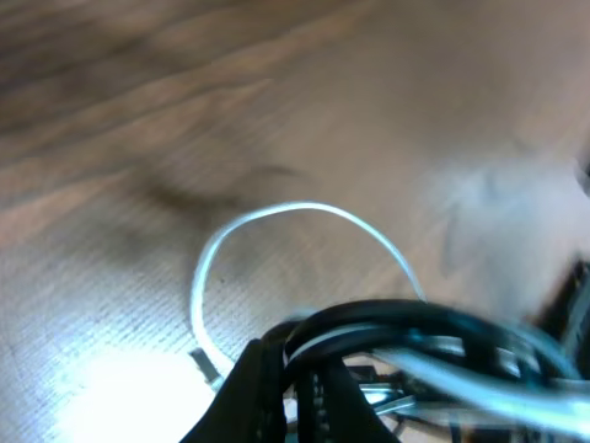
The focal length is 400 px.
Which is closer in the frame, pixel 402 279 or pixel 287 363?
pixel 287 363

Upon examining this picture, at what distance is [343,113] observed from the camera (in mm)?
285

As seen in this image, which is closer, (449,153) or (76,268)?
(76,268)

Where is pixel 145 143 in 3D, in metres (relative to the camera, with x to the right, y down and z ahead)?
(-0.078, -0.041, 0.209)

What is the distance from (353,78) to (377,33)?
0.149 feet

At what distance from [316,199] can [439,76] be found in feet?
0.565

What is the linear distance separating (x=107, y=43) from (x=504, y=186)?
14.84 inches

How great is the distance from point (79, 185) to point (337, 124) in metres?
0.170

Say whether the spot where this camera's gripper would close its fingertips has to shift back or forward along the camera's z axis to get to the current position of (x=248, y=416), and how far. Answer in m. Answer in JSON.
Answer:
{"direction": "back", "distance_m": 0.034}

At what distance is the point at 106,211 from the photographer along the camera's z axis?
0.199 meters

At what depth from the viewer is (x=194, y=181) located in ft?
0.737

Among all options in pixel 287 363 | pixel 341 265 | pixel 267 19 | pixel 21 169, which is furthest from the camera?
pixel 341 265

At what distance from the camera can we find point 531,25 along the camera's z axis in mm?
433

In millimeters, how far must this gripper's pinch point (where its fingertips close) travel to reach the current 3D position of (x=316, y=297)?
181

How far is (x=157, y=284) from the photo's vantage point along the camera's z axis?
0.214 metres

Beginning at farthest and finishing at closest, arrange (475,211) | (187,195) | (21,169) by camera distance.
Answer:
(475,211), (187,195), (21,169)

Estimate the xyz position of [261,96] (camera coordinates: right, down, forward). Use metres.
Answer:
(-0.021, -0.077, 0.247)

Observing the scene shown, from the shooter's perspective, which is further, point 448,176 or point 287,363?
point 448,176

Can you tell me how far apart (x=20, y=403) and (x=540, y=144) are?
20.14 inches

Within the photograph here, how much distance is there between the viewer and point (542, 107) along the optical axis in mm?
449

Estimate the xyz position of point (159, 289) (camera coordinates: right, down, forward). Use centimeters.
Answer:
(-7.3, 3.7, 21.5)

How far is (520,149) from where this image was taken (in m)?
0.424

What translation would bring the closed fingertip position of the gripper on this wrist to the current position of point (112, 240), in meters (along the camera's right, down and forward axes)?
(-0.091, -0.024, 0.105)

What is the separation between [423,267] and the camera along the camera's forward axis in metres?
0.338

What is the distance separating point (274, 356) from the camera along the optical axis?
0.087 metres

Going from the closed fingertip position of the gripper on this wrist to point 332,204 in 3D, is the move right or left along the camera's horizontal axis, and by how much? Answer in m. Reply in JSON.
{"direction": "right", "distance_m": 0.028}

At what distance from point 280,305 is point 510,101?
0.330 m
